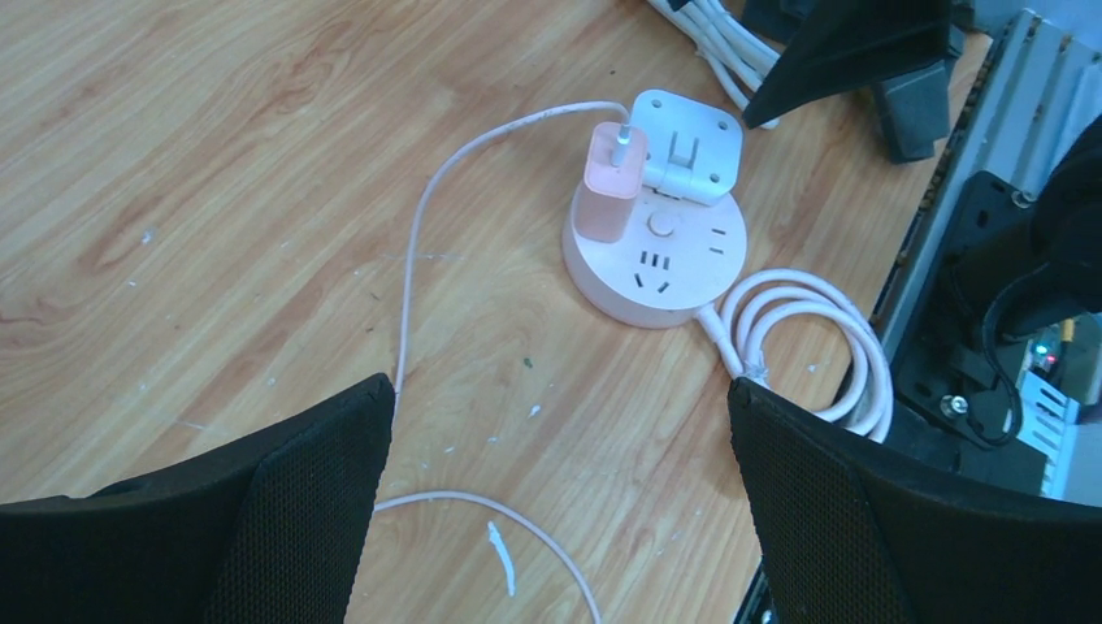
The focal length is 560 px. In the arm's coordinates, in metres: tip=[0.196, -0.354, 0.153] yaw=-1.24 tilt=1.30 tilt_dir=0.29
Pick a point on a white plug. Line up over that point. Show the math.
White plug: pixel (653, 239)
Spot straight below the gripper: (515, 470)
Gap right in the picture ≈ 0.065 m
Gap up in the picture ≈ 0.119 m
Picture right, in the arm's axes = (cos(yaw), sin(yaw)) = (cos(-1.24), sin(-1.24)) = (0.325, -0.946)
Picture up, in the arm's axes = (-sin(yaw), cos(yaw)) = (0.946, 0.325)
Move = gap right × picture right + gap up × picture up = 0.065 × (0.325, -0.946) + 0.119 × (0.946, 0.325) = (0.134, -0.023) m
Target = tip + move = (0.196, -0.354) + (0.134, -0.023) = (0.330, -0.377) m
Length of the move = √(0.134² + (-0.023)²) = 0.136 m
Lined up already (within 0.02 m)? 0.136 ≥ 0.02, so no
